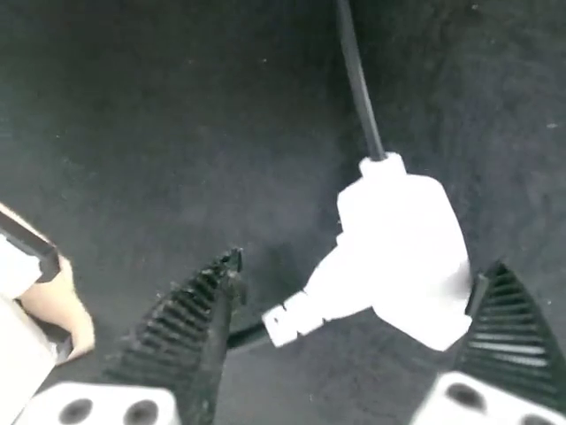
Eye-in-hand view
Is point column 327, row 120 in excess of 80 mm from the lens? Answer yes or no.
Answer: Yes
Please tell me the depth of point column 368, row 118 as seen from the camera. Report lengths in millimeters.
Answer: About 112 mm
camera to point column 110, row 227 distance pls
Report lengths in millimeters.
Answer: About 154 mm
Find the distance between point column 372, row 128 and the camera. Report lengths in millimeters.
Answer: About 113 mm
Say the depth of point column 291, row 383. Report lengths in millimeters.
Answer: About 184 mm
What is the distance between point column 286, row 199 and point column 135, row 44, measured point to point, in millimeters?
Answer: About 66 mm
